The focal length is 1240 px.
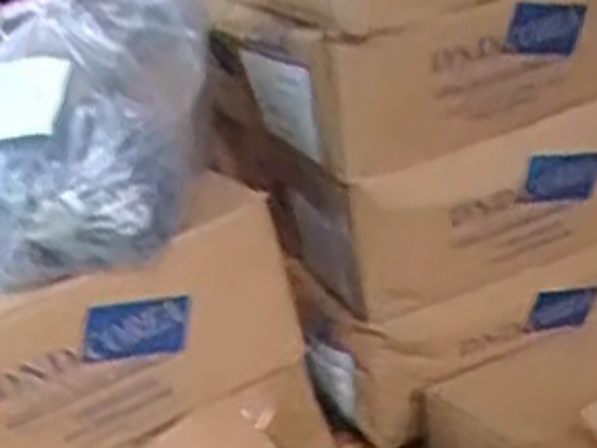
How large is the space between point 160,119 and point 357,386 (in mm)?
323

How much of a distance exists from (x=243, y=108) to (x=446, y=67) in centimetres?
25.3

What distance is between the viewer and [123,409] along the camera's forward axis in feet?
3.110

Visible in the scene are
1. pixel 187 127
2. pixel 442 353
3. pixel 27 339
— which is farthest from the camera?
pixel 442 353

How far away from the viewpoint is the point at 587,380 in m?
1.099

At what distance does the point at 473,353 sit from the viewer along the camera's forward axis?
1100 mm

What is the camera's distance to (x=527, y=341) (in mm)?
1086

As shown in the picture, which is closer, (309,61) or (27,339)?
(27,339)

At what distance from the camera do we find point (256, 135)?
3.913ft

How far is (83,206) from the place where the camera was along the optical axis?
876mm

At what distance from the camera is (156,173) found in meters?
0.925

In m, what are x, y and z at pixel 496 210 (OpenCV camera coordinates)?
(0.169, -0.012, 1.054)

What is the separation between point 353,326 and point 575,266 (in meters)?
0.200

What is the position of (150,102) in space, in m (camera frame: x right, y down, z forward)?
(-0.111, -0.091, 0.941)

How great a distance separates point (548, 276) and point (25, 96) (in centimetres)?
46.9

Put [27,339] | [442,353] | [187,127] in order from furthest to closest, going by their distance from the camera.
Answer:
[442,353], [187,127], [27,339]

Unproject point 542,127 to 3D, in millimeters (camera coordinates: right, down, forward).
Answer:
(204, -81, 1033)

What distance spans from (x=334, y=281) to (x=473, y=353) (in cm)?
14.0

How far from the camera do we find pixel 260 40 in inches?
42.25

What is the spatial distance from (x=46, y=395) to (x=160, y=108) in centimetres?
22.9

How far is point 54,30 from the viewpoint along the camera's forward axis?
975 mm
